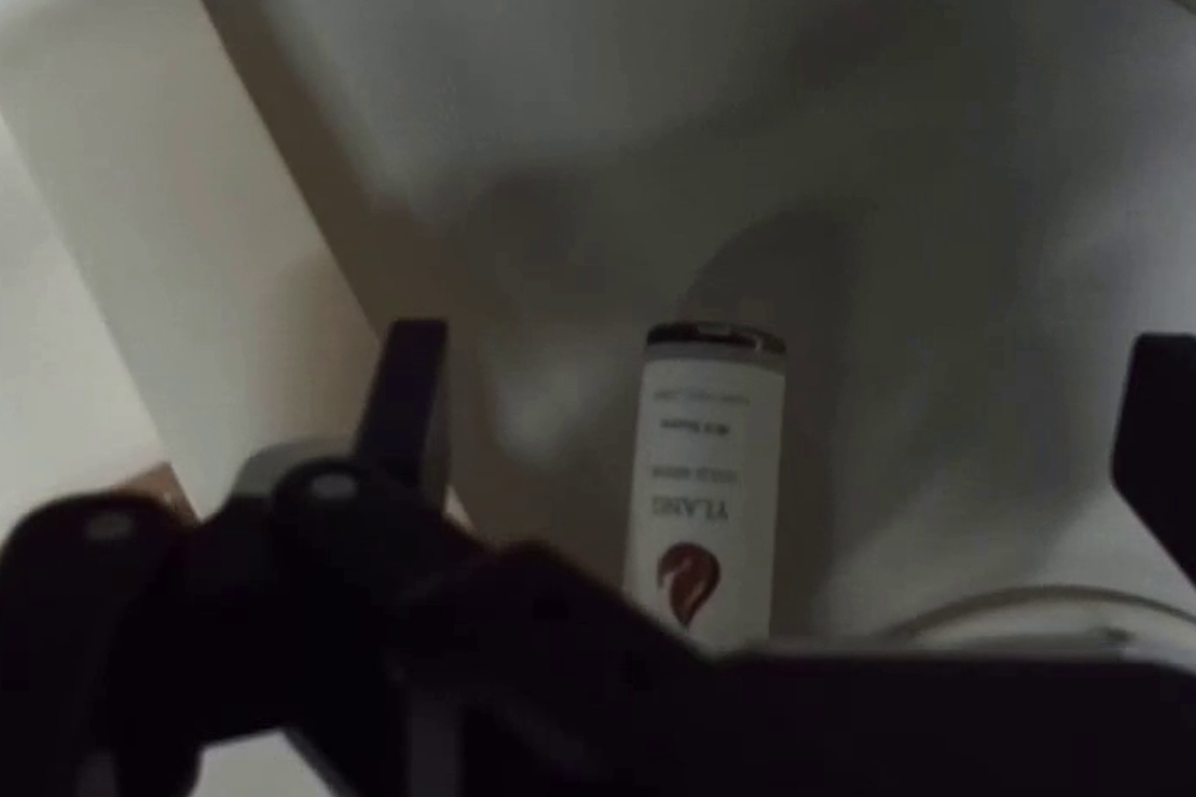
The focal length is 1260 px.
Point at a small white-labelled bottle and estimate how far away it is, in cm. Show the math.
Location: (713, 364)
Edge pixels: (632, 481), (776, 490)
Size in the image = √((776 - 632)² + (490 - 481)²) = 144 px
Real size ≈ 2.3 cm
Distance = focal length · real size / size in the image = 1260 · 2.3 / 144 = 20.1 cm
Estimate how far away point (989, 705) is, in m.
0.091
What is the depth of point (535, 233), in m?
0.229
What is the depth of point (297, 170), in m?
0.229
